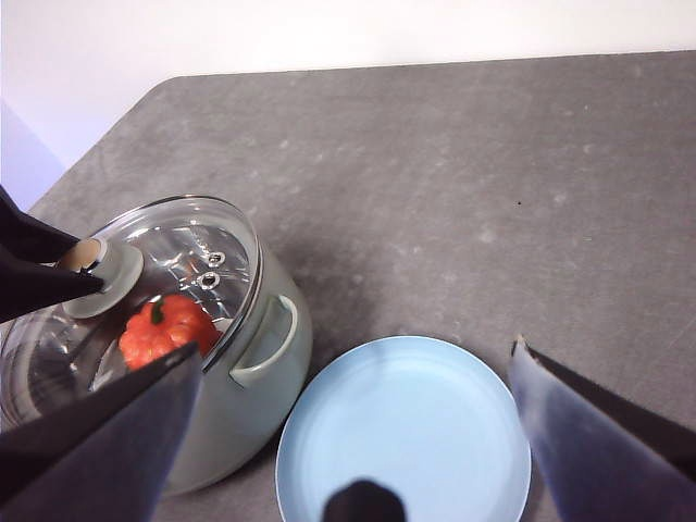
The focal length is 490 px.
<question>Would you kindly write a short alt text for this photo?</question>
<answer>A lidded pot and a light blue plate sit on a grey tabletop, with a red-orange pumpkin-shaped item by the pot and gripper parts in view.</answer>
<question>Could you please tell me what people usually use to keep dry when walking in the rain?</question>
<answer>An umbrella or a raincoat</answer>
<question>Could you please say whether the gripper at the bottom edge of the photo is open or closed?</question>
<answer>The gripper is open, with its two fingers spread well apart.</answer>
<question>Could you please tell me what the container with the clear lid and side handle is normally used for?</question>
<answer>It is a pot, normally used for cooking food such as soups and stews.</answer>
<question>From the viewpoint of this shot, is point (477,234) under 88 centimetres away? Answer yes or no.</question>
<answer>yes</answer>
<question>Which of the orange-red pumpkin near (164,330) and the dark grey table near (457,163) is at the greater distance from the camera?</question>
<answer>the dark grey table</answer>
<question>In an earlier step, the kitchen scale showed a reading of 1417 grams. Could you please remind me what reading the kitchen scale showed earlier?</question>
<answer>1417 grams</answer>
